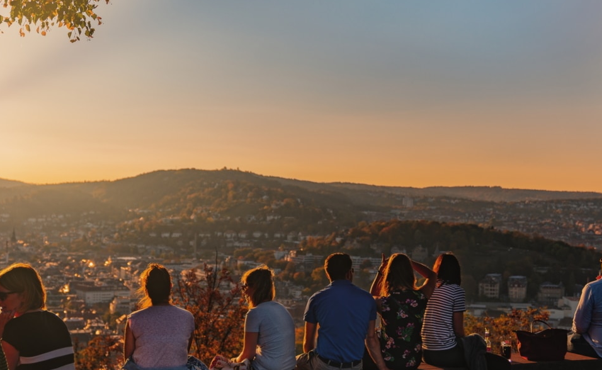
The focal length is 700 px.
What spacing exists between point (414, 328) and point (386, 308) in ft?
0.88

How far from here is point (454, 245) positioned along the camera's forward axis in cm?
6100

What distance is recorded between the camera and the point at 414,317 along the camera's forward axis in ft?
17.9

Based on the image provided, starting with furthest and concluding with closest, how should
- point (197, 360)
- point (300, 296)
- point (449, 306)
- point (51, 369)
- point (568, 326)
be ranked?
point (300, 296), point (568, 326), point (449, 306), point (197, 360), point (51, 369)

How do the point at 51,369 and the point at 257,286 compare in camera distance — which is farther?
the point at 257,286

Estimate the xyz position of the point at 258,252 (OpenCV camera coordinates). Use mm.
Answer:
(-4774, 7554, 79184)

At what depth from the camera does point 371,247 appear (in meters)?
64.4

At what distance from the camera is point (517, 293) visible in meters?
50.3

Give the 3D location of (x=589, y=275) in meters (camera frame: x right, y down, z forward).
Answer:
(19.28, 6.08, 46.76)

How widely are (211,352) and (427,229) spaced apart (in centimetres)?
4839

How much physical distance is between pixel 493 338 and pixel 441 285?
16308 millimetres

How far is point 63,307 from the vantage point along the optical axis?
51.3 m

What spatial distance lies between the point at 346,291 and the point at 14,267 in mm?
2370

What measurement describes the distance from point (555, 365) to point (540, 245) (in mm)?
60035

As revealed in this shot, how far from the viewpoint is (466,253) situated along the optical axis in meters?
61.0

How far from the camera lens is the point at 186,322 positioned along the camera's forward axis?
4493 mm

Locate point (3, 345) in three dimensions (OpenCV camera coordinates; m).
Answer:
(-1.59, 0.86, 3.77)

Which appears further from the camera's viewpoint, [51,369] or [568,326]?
[568,326]

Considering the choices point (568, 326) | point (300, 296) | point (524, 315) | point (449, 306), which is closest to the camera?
point (449, 306)

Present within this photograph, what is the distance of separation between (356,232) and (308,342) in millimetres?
61995

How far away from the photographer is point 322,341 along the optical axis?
521cm

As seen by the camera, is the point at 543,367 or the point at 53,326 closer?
the point at 53,326

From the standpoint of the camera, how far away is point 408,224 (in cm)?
6622
